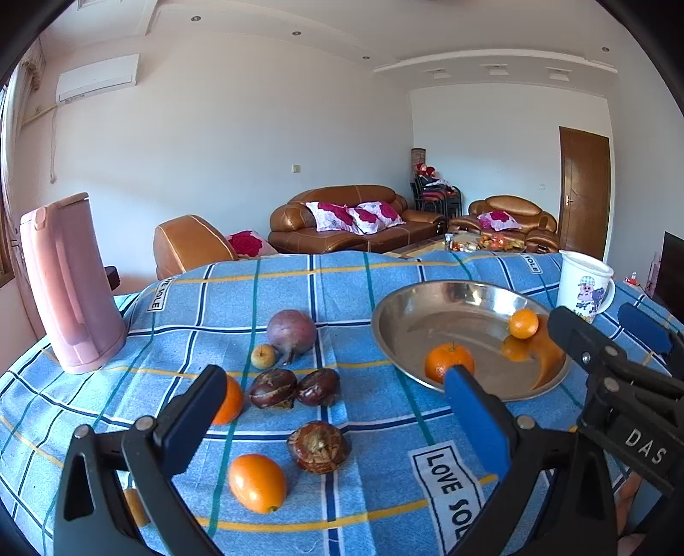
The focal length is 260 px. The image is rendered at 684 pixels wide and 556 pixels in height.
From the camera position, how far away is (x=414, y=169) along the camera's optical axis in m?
3.98

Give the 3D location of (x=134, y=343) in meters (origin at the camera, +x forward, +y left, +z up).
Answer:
(0.285, 0.282, -0.072)

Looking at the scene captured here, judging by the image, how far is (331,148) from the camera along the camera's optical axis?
2898mm

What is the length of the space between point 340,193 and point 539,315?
9.510 ft

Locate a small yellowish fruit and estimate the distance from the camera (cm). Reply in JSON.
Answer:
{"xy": [263, 356], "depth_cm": 25.2}

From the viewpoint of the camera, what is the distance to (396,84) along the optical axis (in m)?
3.31

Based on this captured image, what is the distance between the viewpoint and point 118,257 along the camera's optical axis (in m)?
1.68

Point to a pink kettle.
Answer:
(71, 282)

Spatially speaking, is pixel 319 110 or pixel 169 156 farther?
pixel 319 110

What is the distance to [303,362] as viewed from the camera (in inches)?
10.61

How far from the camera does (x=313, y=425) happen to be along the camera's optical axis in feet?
0.55

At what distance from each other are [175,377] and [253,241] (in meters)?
1.80

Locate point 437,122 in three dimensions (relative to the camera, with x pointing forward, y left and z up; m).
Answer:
(3.518, -1.768, 2.907)

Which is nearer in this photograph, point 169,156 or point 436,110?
point 169,156

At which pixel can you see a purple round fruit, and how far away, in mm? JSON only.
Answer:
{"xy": [292, 332], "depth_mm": 258}

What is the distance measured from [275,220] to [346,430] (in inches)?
101.65

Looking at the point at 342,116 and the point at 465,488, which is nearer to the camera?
the point at 465,488

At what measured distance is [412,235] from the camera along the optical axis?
9.033ft

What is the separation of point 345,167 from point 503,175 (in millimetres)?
2464

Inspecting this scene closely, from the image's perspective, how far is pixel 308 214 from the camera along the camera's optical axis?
8.120 feet

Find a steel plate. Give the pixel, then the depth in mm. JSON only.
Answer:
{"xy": [470, 295], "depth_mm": 339}
